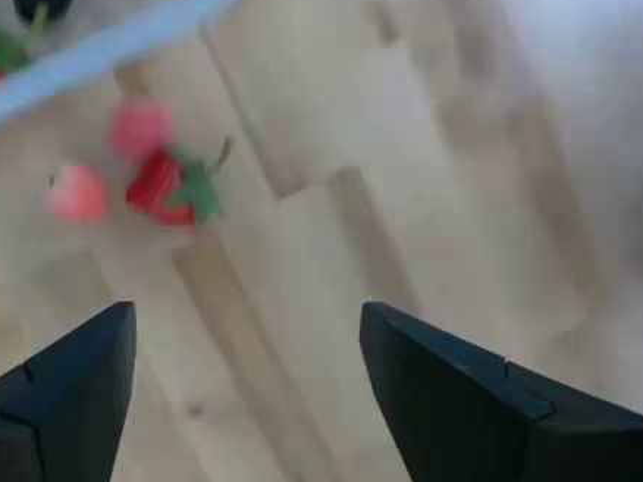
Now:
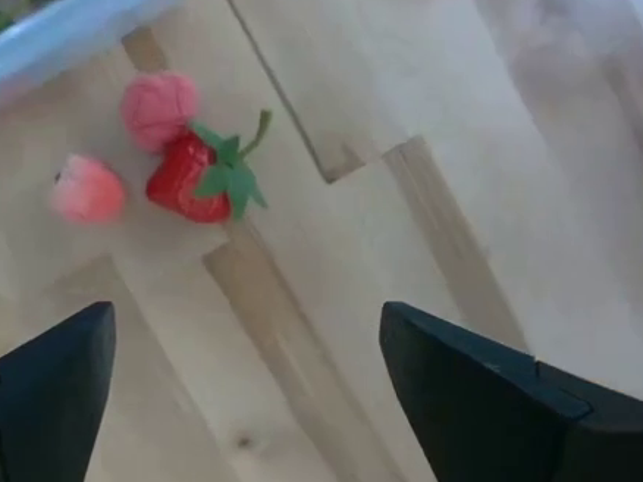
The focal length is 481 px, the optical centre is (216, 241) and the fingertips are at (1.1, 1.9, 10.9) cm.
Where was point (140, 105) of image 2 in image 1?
[125, 127]
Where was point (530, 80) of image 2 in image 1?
[452, 124]
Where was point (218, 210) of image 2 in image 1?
[185, 217]
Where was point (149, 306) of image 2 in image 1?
[121, 293]
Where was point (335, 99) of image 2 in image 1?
[288, 131]
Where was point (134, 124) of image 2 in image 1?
[118, 141]
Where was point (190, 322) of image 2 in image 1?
[155, 308]
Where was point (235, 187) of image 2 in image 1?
[200, 199]
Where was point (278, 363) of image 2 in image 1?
[228, 347]
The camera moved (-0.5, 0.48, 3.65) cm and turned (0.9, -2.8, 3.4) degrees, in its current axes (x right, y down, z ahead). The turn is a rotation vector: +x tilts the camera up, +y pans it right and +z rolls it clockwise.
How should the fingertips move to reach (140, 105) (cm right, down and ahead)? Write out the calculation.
In image 1: (125, 127)
Lens distortion: small
Corrected for the turn = (125, 127) rotated by (-0.9, 2.8, -3.4) degrees = (143, 141)
Parallax in y = 141 − 105 = 36 px
Pixels from centre = 141 − 241 = -100 px
Depth = (focal length × move down − pixels from centre × move ahead) / parallax = (481 × 0.48 − (-100) × 3.65) / 36 = (230.88 − (-365)) / 36 = 595.88 / 36 = 16.6 cm
Right of the camera = (x − centre x) × depth / focal length = (140 − 216) × 16.6 / 481 = -2.6 cm
Down from the camera = (y − centre y) × depth / focal length = (105 − 241) × 16.6 / 481 = -4.7 cm
Offset = (right, down, depth) − fingertips = (-2.6, -4.7, 16.6) − (1.1, 1.9, 10.9) = (-3.7, -6.6, 5.7) cm
Between the fingers? no
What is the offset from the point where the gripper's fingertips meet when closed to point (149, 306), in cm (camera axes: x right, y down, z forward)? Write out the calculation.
In image 1: (121, 293)
Lens distortion: small
Corrected for the turn = (121, 293) rotated by (-0.9, 2.8, -3.4) degrees = (148, 305)
Parallax in x = 148 − 149 = -1 px, too small to triangulate
Depth by eye ≈ 18.7 cm
Right of the camera = (x − centre x) × depth / focal length = (149 − 216) × 18.7 / 481 = -2.6 cm
Down from the camera = (y − centre y) × depth / focal length = (306 − 241) × 18.7 / 481 = 2.5 cm
Offset = (right, down, depth) − fingertips = (-2.6, 2.5, 18.7) − (1.1, 1.9, 10.9) = (-3.7, 0.6, 7.8) cm
Between the fingers? no
